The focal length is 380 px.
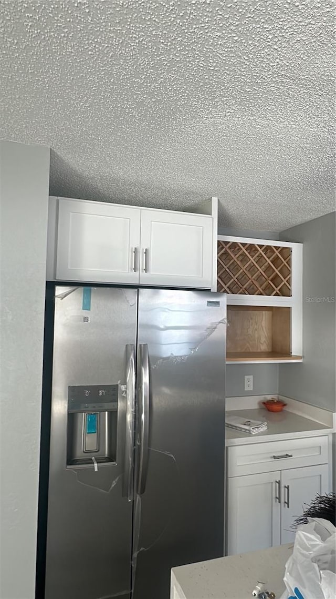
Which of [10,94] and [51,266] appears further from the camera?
[51,266]

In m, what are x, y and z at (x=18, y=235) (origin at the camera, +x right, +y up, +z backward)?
(-0.65, 0.28, -1.65)

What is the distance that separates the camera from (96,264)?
215 centimetres

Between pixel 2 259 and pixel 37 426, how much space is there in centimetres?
74

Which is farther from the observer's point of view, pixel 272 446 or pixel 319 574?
pixel 272 446

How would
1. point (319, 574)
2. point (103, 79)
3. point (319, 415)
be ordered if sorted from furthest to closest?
point (319, 415)
point (103, 79)
point (319, 574)

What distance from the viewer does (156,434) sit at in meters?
1.99

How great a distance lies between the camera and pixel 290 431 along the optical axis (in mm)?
2502

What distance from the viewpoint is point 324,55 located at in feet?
3.58

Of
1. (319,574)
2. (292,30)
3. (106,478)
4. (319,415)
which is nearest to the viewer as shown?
(319,574)

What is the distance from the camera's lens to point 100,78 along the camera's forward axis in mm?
1221

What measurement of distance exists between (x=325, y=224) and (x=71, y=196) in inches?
72.0

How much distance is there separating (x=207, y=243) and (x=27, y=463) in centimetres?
156

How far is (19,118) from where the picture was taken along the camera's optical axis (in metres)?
1.49

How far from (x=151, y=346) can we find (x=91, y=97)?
1.19 m

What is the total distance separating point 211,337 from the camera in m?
2.16

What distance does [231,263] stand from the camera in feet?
9.50

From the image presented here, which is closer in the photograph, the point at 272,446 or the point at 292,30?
the point at 292,30

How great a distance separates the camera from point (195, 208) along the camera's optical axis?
262 centimetres

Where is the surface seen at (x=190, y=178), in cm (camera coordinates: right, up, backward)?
(13, 67, -208)

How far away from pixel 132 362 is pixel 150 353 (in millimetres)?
117

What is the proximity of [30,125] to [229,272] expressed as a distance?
176 centimetres

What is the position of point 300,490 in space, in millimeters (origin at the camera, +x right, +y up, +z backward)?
(876, -1263, -2496)
